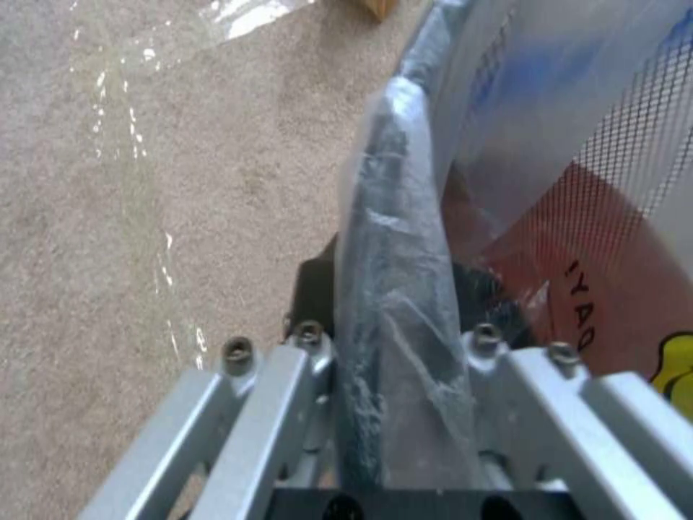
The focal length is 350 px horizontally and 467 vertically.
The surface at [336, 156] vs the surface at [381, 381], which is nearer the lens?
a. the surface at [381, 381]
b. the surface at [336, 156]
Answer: a
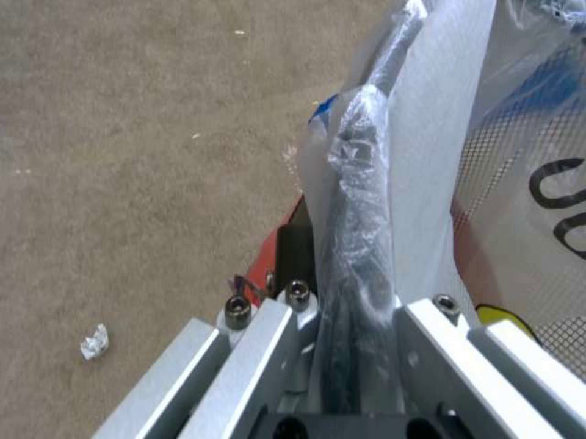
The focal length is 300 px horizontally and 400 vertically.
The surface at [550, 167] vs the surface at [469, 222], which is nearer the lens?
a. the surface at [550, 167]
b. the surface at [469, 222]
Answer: a
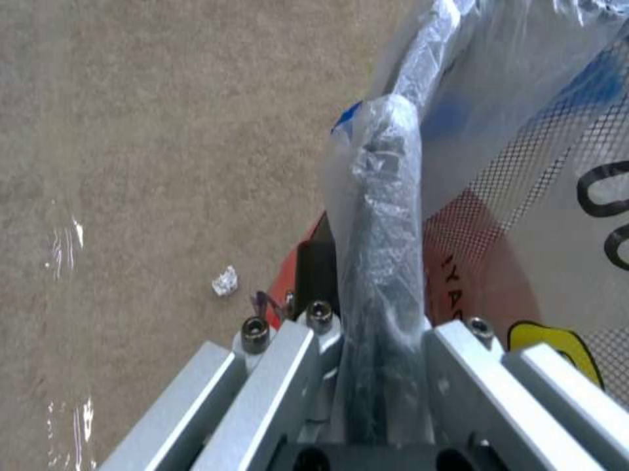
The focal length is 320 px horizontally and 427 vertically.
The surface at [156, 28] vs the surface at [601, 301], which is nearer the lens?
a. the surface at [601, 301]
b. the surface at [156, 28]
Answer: a
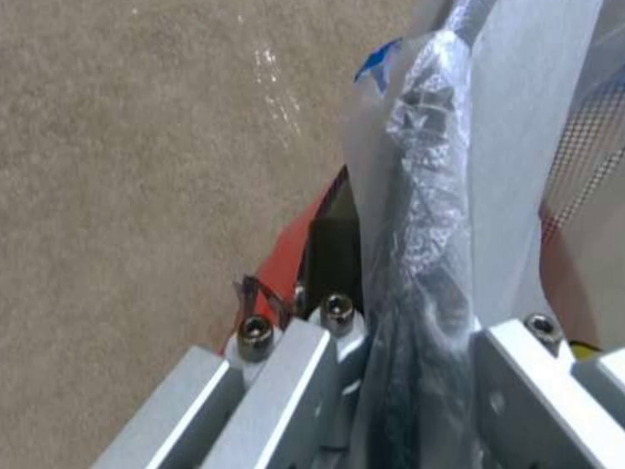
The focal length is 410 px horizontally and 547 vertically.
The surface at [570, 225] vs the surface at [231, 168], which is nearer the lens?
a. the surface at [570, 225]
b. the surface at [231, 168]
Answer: a
